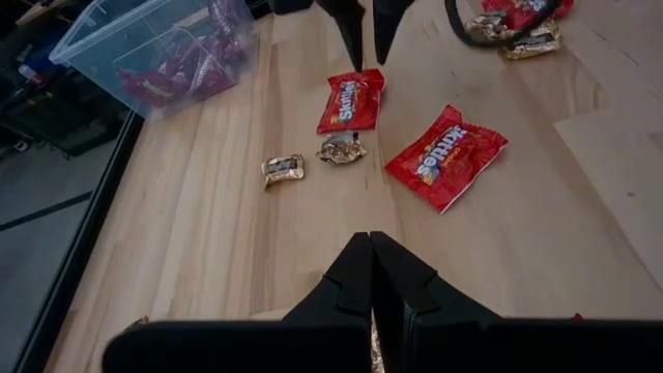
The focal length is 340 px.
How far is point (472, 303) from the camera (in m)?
0.063
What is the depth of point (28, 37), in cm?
260.5
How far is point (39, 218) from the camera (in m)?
2.385
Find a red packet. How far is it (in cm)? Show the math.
Position in the image: (440, 164)
Edge pixels: (413, 190), (476, 127)
Apparent size = √((476 − 413)² + (190 − 127)²) = 89 px
Actual size ≈ 7.5 cm
Distance from the camera = focal length × actual size / apparent size = 340 × 7.5 / 89 = 28.7 cm
